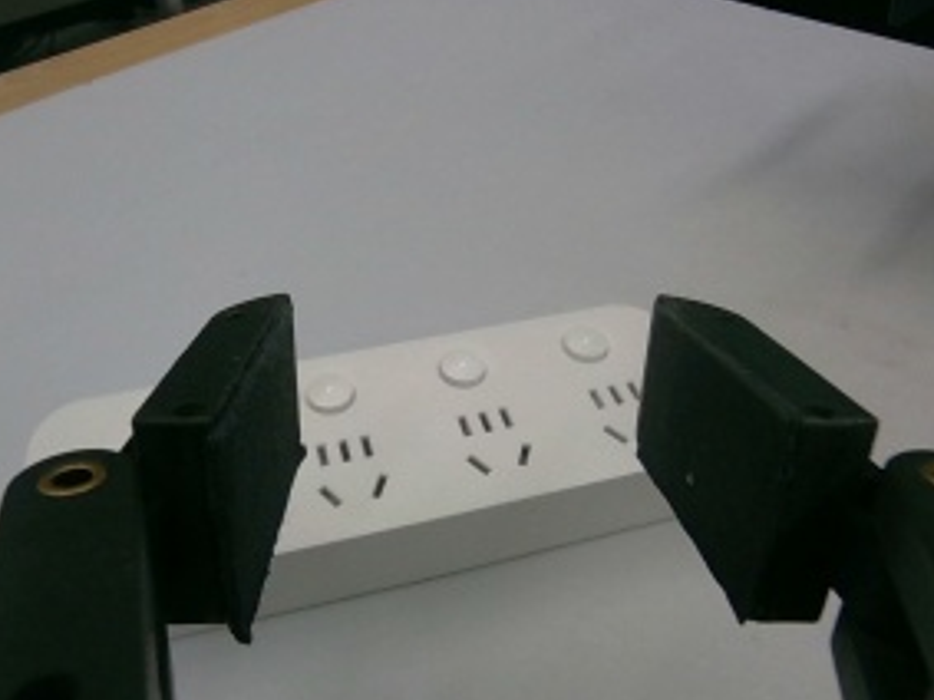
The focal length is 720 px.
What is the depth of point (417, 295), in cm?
30.2
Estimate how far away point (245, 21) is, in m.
0.52
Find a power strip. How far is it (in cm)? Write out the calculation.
Position in the image: (450, 424)
Endpoints: (432, 340), (474, 567)
Size in pixels = √((474 - 432)² + (567 - 340)²) = 231 px
Physical size ≈ 7.4 cm
Depth = focal length × physical size / size in pixels = 720 × 7.4 / 231 = 23.1 cm
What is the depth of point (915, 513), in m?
0.07
